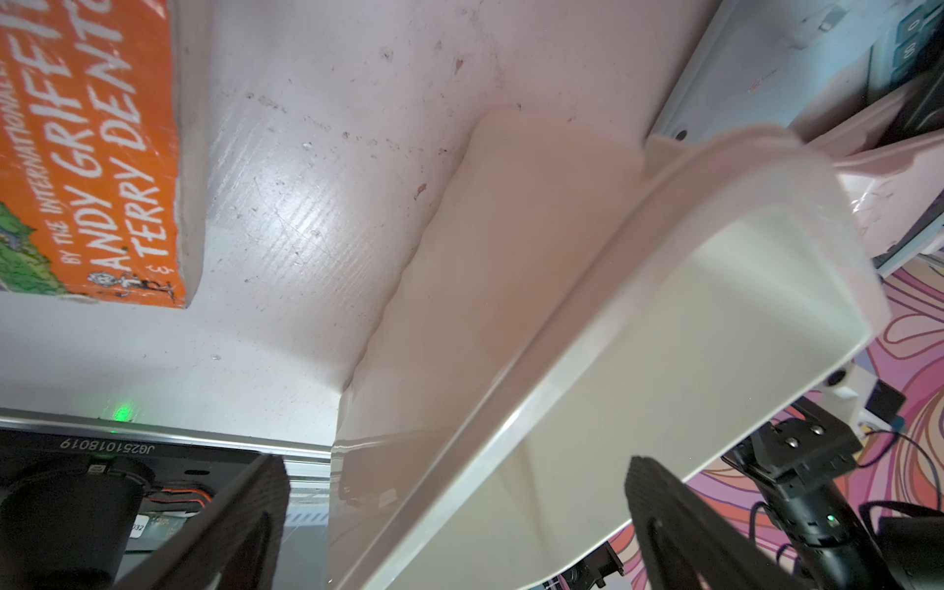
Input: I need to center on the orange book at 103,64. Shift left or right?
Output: left
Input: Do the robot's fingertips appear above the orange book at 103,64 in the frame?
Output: no
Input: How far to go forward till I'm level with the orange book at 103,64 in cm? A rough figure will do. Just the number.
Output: 4
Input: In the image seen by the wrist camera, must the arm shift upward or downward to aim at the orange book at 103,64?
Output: up
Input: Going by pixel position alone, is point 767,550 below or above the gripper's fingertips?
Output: below
